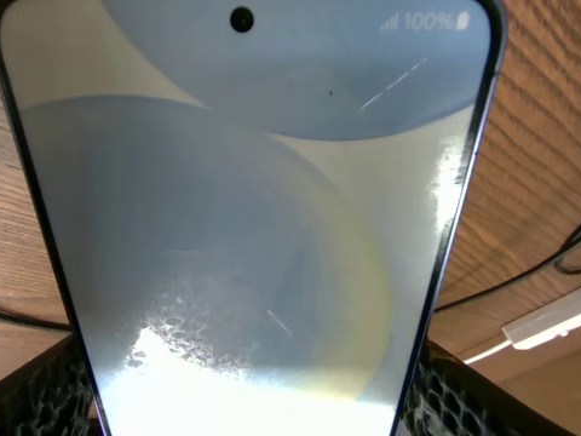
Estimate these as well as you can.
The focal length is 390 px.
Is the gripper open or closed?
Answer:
The gripper is open, with its jaws apart on either side of the phone.
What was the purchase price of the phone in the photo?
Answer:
The purchase price of the phone cannot be determined from the photo.
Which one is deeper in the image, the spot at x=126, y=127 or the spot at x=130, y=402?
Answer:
the spot at x=130, y=402
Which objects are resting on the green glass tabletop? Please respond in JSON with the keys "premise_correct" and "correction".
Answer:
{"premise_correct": false, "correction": "The surface is not green glass; it is brown with a visible wood grain."}
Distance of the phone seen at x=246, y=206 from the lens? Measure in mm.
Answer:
~67 mm
